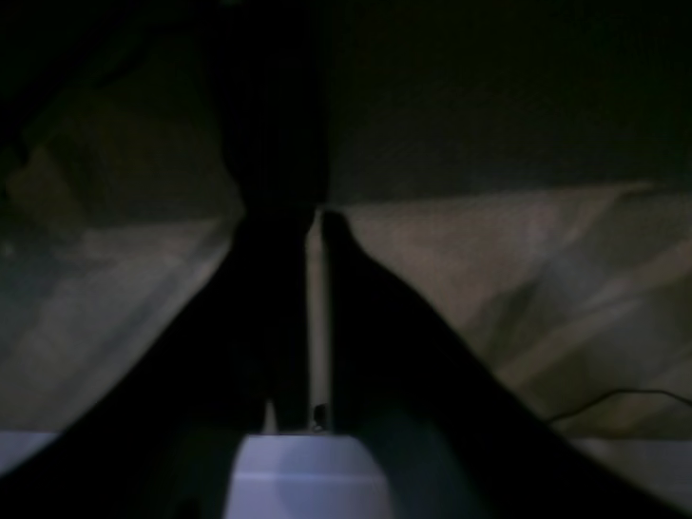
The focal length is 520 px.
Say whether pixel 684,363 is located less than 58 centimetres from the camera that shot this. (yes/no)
no
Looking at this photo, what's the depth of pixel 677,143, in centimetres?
approximately 64.4 centimetres
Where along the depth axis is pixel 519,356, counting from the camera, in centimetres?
approximately 92.4 centimetres
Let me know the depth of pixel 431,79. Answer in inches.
approximately 23.4 inches
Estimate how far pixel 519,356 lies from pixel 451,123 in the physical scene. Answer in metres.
approximately 0.477 metres
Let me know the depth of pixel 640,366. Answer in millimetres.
approximately 931 millimetres
